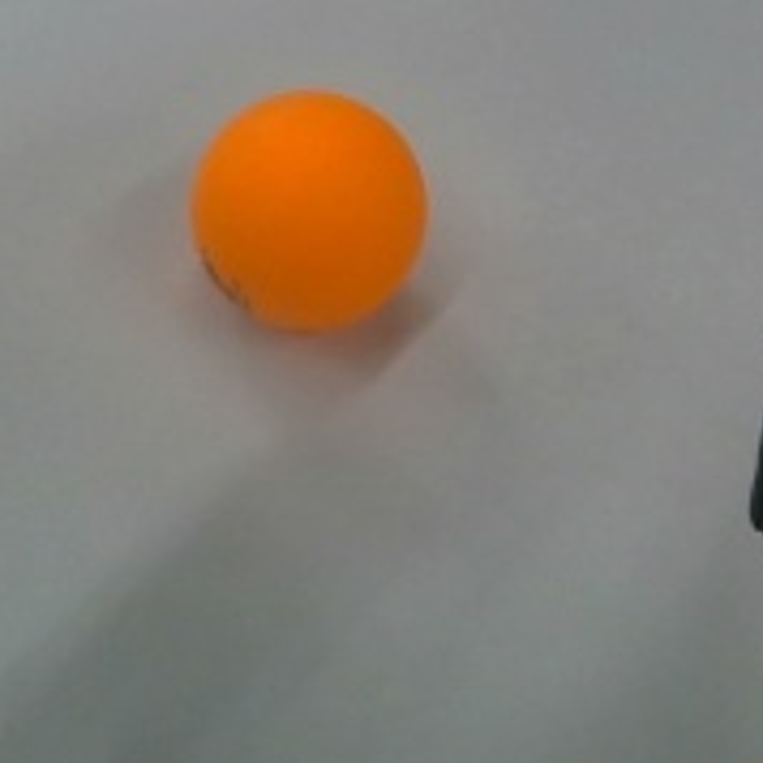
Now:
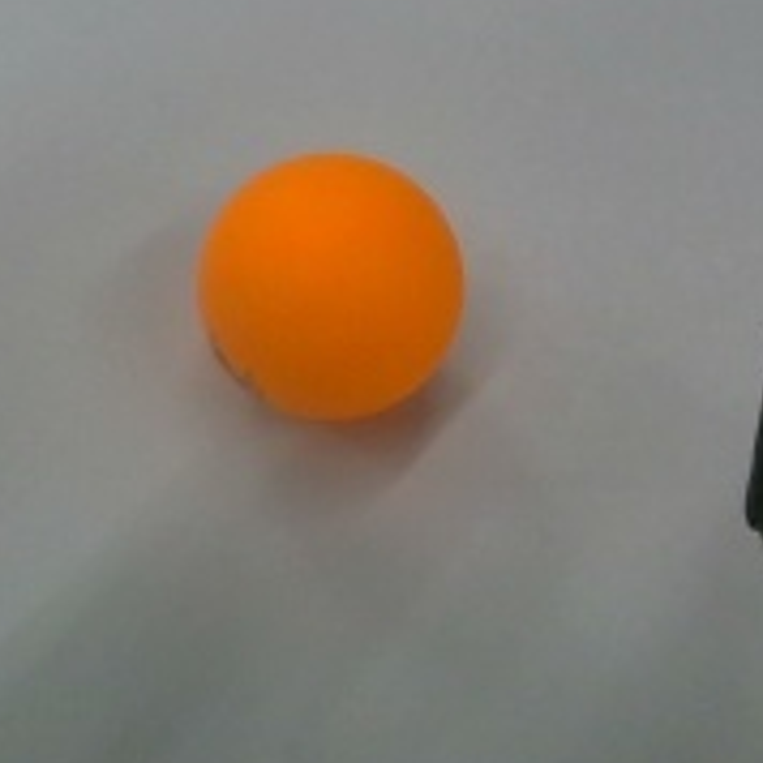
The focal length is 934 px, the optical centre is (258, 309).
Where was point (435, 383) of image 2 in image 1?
[403, 297]
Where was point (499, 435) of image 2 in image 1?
[464, 346]
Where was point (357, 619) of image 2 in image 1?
[342, 508]
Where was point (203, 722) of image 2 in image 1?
[206, 599]
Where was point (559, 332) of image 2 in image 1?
[516, 256]
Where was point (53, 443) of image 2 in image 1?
[58, 365]
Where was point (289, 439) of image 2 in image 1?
[274, 356]
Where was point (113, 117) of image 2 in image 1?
[99, 77]
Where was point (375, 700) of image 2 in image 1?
[360, 576]
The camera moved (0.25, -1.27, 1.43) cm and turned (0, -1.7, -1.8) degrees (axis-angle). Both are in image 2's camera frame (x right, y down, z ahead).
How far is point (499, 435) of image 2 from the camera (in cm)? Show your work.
Same point in image 1: (464, 346)
Lens distortion: small
Corrected for the turn = (464, 346) rotated by (0, 1.7, 1.8) degrees = (492, 353)
Shift in y = 353 - 435 = -82 px
Pixels from centre = 353 - 309 = 44 px
Depth = (focal length * move down - pixels from centre * move ahead) / shift = (934 * (-1.27) - 44 * 1.43) / (-82) = (-1186.18 - 62.92) / (-82) = -1249.1 / (-82) = 15.2 cm
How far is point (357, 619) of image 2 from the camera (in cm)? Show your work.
Same point in image 1: (342, 508)
Lens distortion: small
Corrected for the turn = (342, 508) rotated by (0, 1.7, 1.8) degrees = (364, 512)
Shift in y = 512 - 619 = -107 px
Pixels from centre = 512 - 309 = 203 px
Depth = (focal length * move down - pixels from centre * move ahead) / shift = (934 * (-1.27) - 203 * 1.43) / (-107) = (-1186.18 - 290.29) / (-107) = -1476.47 / (-107) = 13.8 cm
